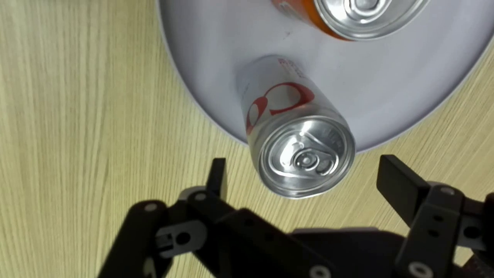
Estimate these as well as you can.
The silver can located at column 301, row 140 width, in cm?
About 5.0 cm

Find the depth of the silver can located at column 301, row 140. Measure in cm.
About 14.4 cm

